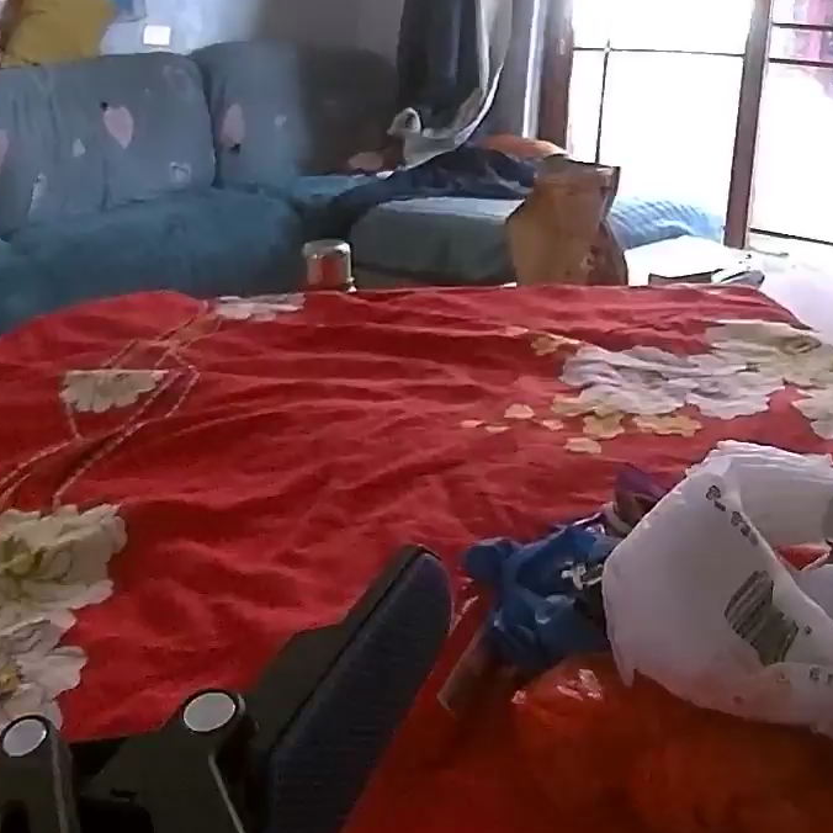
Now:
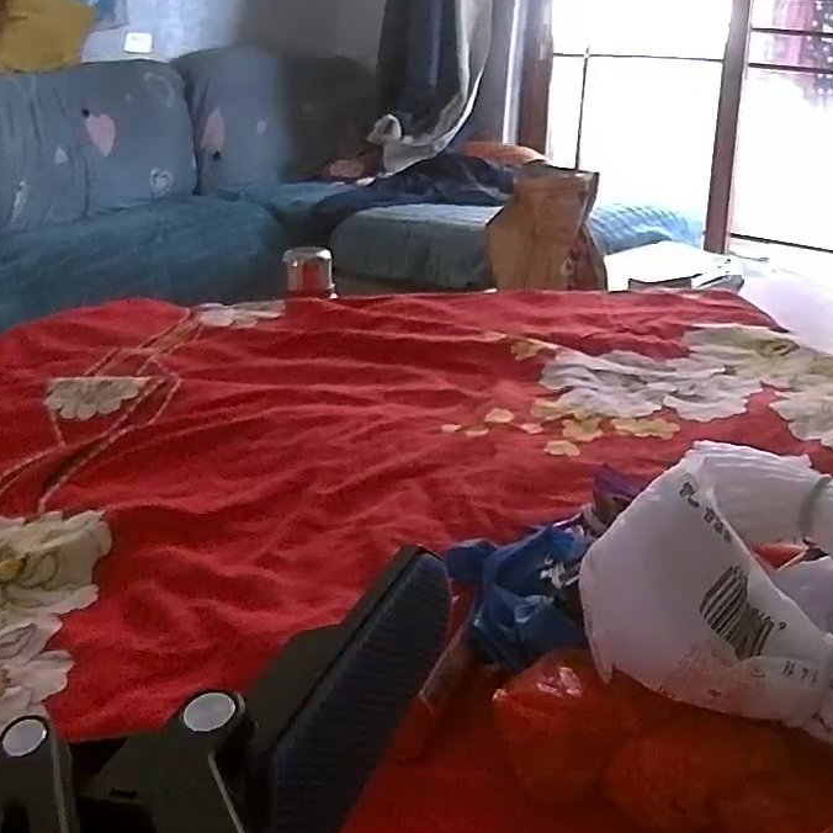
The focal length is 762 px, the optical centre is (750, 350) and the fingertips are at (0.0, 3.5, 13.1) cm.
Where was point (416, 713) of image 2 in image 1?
[426, 716]
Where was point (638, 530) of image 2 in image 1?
[663, 532]
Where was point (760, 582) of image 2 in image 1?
[786, 586]
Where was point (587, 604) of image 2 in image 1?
[609, 606]
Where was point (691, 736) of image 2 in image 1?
[715, 742]
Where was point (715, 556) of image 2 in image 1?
[741, 559]
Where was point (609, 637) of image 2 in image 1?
[632, 641]
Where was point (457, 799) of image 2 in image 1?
[474, 804]
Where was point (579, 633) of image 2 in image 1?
[601, 636]
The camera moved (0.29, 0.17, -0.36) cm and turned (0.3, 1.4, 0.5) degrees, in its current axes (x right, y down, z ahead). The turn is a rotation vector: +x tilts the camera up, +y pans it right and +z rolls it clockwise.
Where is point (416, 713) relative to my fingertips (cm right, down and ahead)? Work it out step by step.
Same point in image 1: (426, 716)
Lens distortion: too large to triangulate
Depth ≈ 22.6 cm
Right of the camera ≈ -11.7 cm
Down from the camera ≈ 12.7 cm
From the fingertips = (right, down, depth) − fingertips = (-11.7, 12.7, 22.6) − (0.0, 3.5, 13.1) = (-11.7, 9.2, 9.5) cm
Would closing now pinch that exact spot? no
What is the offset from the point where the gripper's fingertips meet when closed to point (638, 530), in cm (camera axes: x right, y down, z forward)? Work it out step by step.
Same point in image 1: (663, 532)
Lens distortion: small
With the camera's turn undone = (663, 532) rotated by (-0.3, -1.4, -0.5) degrees = (646, 538)
Shift in x = 646 − 638 = 8 px, too small to triangulate
Depth ≈ 20.7 cm
Right of the camera = (x − centre x) × depth / focal length = (638 − 750) × 20.7 / 762 = -3.0 cm
Down from the camera = (y − centre y) × depth / focal length = (530 − 350) × 20.7 / 762 = 4.9 cm
From the fingertips = (right, down, depth) − fingertips = (-3.0, 4.9, 20.7) − (0.0, 3.5, 13.1) = (-3.0, 1.4, 7.6) cm
Would closing now pinch that exact spot? no
